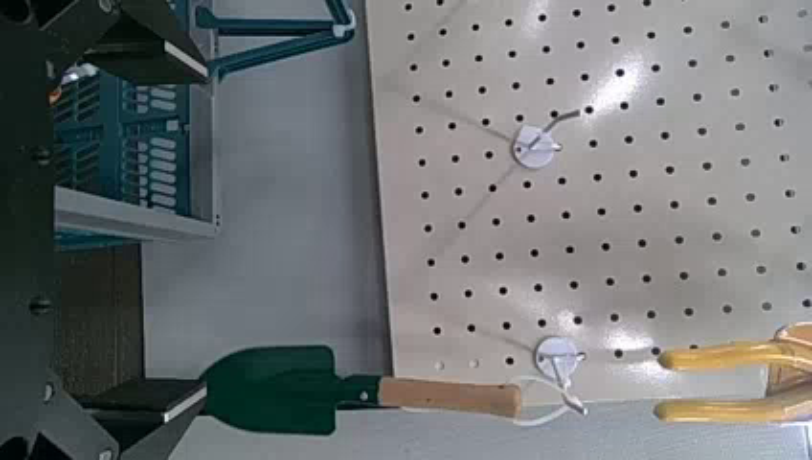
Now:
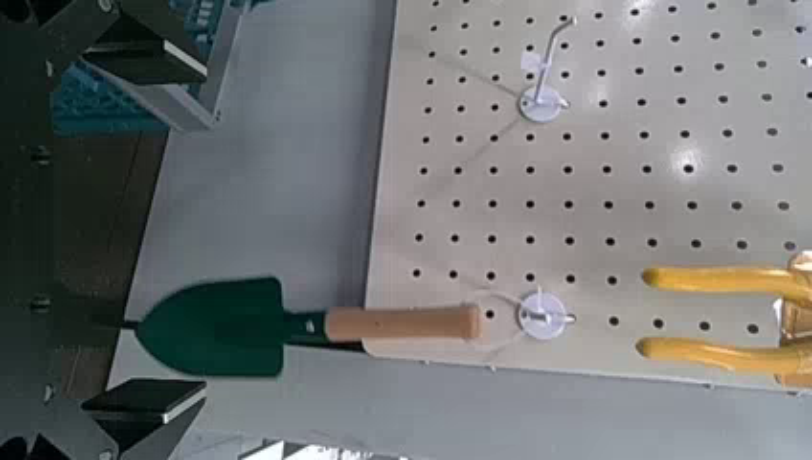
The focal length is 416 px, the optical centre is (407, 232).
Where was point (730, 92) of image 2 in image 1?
[708, 124]
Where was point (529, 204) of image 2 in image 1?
[533, 252]
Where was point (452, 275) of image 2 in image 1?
[471, 328]
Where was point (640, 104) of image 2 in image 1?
[627, 141]
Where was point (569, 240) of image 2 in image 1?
[573, 284]
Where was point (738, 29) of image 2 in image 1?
[712, 56]
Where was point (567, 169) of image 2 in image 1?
[566, 215]
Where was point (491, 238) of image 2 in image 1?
[502, 290]
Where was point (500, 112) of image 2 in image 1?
[495, 159]
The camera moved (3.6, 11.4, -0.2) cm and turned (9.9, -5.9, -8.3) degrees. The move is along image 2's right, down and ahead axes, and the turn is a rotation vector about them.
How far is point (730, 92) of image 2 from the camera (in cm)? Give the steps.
Same point in image 1: (708, 124)
Lens distortion: small
Corrected for the turn = (708, 124) rotated by (-9.9, 5.9, 8.3) degrees = (779, 242)
Parallax in y = 242 − 92 = 150 px
Pixels from centre = 242 − 232 = 10 px
Depth = (focal length × move down − pixels from centre × move ahead) ÷ parallax = (416 × 11.4 − 10 × (-0.2)) ÷ 150 = (4742.4 − (-2)) ÷ 150 = 4744.4 ÷ 150 = 31.6 cm
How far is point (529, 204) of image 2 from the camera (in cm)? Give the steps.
Same point in image 1: (533, 252)
Lens distortion: small
Corrected for the turn = (533, 252) rotated by (-9.9, 5.9, 8.3) degrees = (576, 350)
Parallax in y = 350 − 204 = 146 px
Pixels from centre = 350 − 232 = 118 px
Depth = (focal length × move down − pixels from centre × move ahead) ÷ parallax = (416 × 11.4 − 118 × (-0.2)) ÷ 146 = (4742.4 − (-23.6)) ÷ 146 = 4766 ÷ 146 = 32.6 cm
